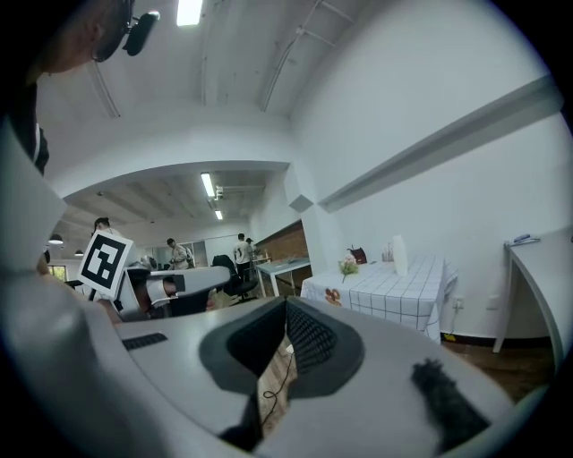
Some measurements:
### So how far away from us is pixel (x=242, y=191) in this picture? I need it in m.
Around 3.77 metres

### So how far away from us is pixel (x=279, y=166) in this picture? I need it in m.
Around 1.82 metres

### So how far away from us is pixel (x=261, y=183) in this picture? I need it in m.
Around 3.99 metres

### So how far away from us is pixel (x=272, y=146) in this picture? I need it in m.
Around 1.70 metres

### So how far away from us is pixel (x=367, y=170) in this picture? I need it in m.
Around 0.97 metres

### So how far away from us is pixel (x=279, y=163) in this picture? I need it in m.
Around 1.74 metres

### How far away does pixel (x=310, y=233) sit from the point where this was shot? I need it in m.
Around 1.83 metres

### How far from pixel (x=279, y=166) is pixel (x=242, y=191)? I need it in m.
Around 2.32 metres

